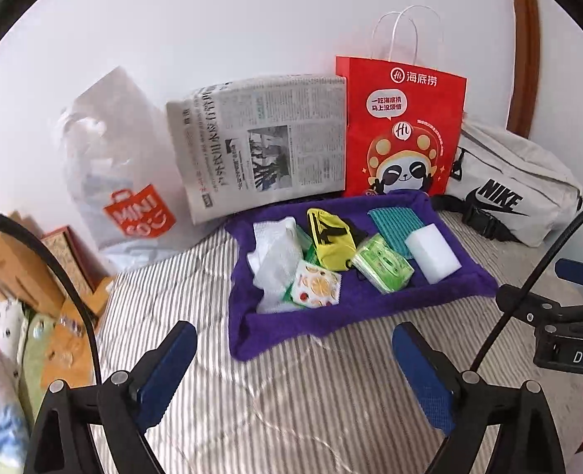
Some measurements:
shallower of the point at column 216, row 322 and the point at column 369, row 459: the point at column 369, row 459
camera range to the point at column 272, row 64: 35.5 cm
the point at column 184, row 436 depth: 19.2 cm
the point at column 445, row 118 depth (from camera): 35.7 cm
